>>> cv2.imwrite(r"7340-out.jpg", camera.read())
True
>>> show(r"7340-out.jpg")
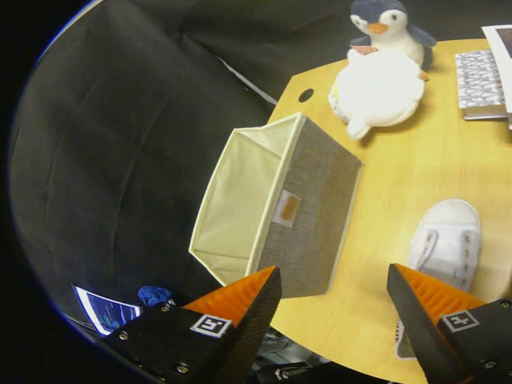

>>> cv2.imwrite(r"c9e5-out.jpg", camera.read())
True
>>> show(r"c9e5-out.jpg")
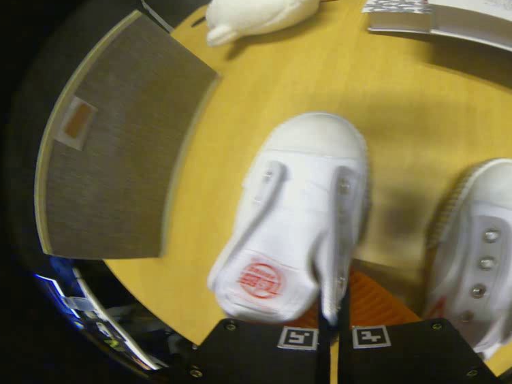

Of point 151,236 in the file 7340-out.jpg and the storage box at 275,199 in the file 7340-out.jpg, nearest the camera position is the storage box at 275,199 in the file 7340-out.jpg.
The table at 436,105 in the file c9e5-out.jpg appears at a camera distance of 13 centimetres.
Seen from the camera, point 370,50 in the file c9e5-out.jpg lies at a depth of 17 centimetres.
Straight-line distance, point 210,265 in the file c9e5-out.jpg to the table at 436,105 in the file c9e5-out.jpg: 28 centimetres.
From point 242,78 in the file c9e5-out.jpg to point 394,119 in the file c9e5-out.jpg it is 19 centimetres.
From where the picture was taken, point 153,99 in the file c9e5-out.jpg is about 20 centimetres away.
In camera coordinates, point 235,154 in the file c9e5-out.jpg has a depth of 23 centimetres.
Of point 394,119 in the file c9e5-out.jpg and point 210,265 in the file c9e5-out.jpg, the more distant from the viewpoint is point 210,265 in the file c9e5-out.jpg.
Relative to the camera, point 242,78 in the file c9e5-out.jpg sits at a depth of 25 centimetres.
